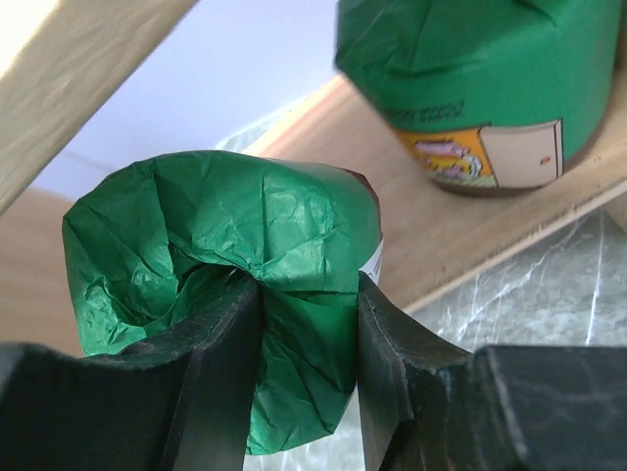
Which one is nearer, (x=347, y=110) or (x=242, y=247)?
(x=242, y=247)

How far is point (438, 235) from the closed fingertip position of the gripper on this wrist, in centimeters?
11.6

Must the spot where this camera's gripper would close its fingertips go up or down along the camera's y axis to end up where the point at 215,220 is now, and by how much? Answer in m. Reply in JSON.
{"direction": "up", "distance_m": 0.023}

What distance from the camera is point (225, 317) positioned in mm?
97

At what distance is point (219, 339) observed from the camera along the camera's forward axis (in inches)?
3.28

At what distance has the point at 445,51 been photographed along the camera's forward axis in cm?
13.0

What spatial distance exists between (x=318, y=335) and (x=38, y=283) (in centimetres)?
24.3

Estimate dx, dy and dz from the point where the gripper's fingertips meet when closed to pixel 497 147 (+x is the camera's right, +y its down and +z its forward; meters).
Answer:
(0.083, -0.056, 0.020)

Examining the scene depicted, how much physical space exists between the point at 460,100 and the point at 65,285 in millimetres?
291

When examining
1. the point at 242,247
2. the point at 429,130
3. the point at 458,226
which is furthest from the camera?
the point at 458,226

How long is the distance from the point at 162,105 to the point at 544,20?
636 millimetres

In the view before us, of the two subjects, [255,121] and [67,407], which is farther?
[255,121]

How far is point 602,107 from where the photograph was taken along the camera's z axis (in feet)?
0.591

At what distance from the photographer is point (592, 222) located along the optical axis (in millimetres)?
378

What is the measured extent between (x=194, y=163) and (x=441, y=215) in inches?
6.37

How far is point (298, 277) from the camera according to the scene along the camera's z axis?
11.9 centimetres

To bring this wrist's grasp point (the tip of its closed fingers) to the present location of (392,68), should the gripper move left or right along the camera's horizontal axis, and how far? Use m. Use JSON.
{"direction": "right", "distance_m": 0.032}

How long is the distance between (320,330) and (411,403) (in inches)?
2.75

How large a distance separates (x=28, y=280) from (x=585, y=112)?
34.0cm

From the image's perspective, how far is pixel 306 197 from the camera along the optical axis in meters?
0.119

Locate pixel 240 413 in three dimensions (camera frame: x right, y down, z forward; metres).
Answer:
(-0.021, 0.048, 0.102)

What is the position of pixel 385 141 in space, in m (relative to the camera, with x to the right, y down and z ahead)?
(0.046, -0.066, 0.276)

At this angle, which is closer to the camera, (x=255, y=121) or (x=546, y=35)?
(x=546, y=35)

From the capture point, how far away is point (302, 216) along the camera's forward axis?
0.390 ft

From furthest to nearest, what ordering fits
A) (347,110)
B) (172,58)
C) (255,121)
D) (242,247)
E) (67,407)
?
(255,121) → (172,58) → (347,110) → (242,247) → (67,407)

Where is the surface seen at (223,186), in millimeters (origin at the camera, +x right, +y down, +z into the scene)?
(-31, -15, 122)

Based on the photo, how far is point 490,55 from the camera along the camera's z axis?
4.92 inches
